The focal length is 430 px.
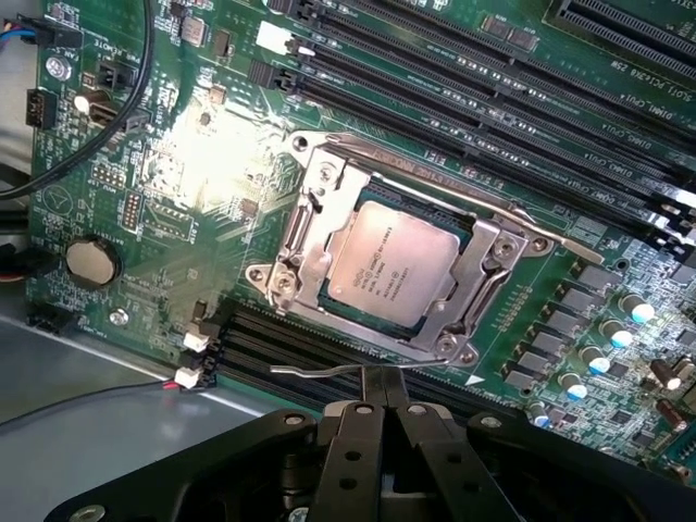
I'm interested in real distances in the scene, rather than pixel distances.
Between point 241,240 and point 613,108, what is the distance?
0.135 metres

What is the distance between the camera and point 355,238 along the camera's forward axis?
6.08 inches

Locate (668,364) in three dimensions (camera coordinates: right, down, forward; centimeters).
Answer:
(12.8, 3.9, 16.8)

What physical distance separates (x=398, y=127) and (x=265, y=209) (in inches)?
2.24

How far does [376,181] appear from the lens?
0.148 m

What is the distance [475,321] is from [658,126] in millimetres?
88

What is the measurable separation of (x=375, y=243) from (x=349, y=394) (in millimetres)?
74

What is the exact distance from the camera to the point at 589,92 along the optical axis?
132 mm

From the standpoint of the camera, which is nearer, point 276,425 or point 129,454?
point 276,425

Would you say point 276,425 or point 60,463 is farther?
point 60,463

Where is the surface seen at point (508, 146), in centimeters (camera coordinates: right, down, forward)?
(5.3, -3.9, 14.0)

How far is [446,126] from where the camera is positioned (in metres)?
0.140

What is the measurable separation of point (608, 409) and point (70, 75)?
0.817 ft

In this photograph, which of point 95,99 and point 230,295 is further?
point 230,295

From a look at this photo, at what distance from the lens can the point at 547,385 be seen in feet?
0.593

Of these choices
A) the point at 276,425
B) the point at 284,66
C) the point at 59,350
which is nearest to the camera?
the point at 276,425

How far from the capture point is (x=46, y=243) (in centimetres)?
17.8

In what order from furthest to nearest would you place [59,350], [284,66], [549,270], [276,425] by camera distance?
[59,350], [549,270], [284,66], [276,425]

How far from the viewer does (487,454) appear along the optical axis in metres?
0.099

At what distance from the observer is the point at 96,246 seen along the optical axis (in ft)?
0.557

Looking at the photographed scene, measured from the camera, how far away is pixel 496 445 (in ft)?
0.318

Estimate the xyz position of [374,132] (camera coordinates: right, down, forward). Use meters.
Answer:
(0.009, -0.045, 0.145)
